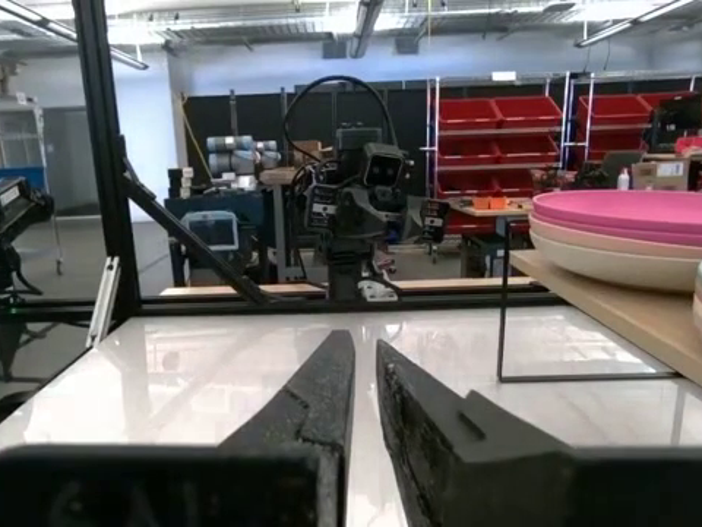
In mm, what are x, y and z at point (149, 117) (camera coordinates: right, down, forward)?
(-1913, -1383, 4351)

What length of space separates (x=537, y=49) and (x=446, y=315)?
4703 mm

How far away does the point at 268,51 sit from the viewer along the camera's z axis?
4.581 meters

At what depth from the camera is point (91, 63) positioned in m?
0.644

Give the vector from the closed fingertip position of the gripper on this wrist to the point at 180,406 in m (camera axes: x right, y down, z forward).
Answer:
(-0.175, 0.127, 0.360)

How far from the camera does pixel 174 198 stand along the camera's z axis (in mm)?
2601

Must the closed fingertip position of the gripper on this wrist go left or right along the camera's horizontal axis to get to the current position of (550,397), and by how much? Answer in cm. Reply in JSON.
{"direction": "right", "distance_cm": 19.8}

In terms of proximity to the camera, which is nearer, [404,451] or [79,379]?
[404,451]

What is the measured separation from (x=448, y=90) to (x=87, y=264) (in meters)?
3.449

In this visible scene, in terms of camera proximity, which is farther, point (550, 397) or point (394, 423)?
point (550, 397)

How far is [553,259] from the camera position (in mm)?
380

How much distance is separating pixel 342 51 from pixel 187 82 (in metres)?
1.557

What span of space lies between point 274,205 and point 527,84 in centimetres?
265.3

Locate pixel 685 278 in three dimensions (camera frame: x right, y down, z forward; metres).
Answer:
(0.210, 0.010, 0.316)

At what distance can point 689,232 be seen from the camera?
0.299 meters

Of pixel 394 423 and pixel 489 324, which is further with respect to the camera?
pixel 489 324

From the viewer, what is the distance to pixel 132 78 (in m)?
4.357

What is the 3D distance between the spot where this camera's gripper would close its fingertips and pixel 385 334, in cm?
55.2

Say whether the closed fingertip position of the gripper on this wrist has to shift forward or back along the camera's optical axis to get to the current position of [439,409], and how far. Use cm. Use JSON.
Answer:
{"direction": "back", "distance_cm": 3.9}

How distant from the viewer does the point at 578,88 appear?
4.194m

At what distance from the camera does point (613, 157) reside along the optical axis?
346.0 centimetres

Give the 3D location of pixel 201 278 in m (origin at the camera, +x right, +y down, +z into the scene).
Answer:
(-0.892, 0.092, 2.750)

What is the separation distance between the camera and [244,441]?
0.193 feet

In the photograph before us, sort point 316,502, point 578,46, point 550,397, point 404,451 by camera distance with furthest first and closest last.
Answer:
point 578,46, point 550,397, point 404,451, point 316,502

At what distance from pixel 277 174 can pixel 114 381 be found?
2258 millimetres

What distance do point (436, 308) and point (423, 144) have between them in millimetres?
3474

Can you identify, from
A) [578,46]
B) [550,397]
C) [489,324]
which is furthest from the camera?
[578,46]
